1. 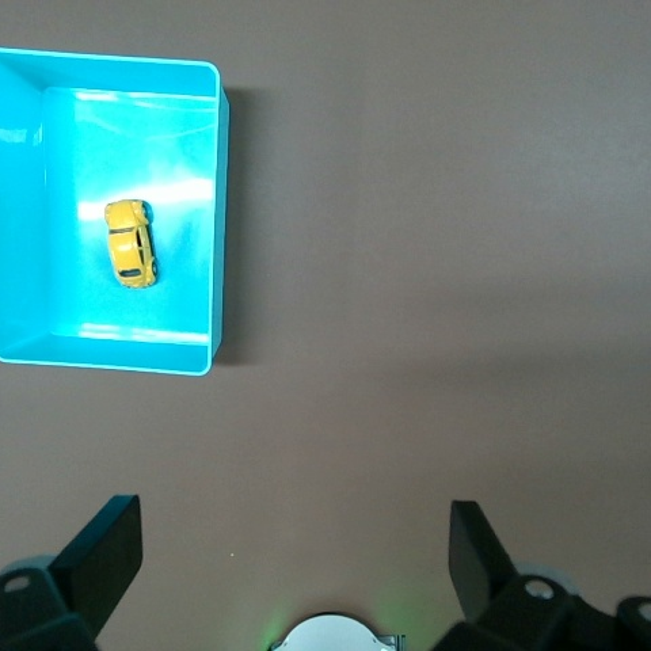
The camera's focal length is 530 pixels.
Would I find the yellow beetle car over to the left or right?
left
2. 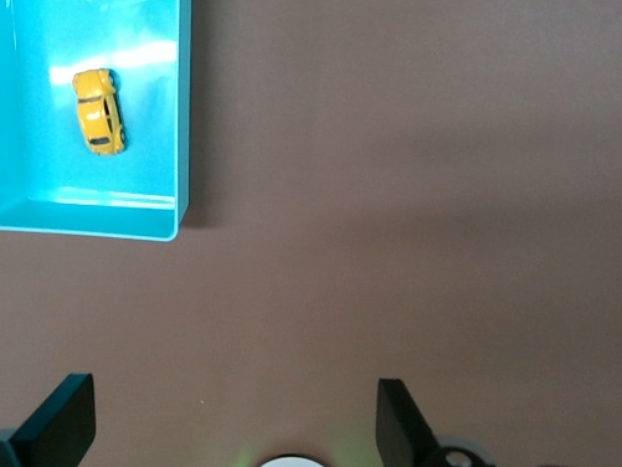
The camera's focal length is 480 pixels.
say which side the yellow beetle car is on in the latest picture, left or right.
left
